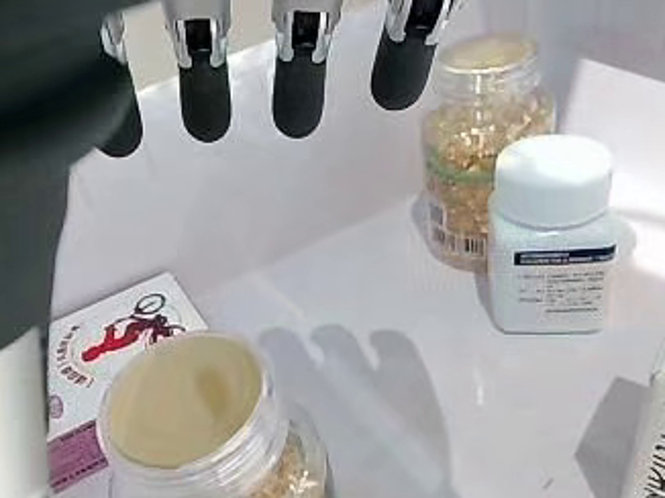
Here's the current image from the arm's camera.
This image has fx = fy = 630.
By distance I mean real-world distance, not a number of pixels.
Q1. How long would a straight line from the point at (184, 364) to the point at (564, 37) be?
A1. 25.0cm

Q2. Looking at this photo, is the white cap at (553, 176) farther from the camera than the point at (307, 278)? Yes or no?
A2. no

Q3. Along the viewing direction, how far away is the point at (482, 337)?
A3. 26.4cm

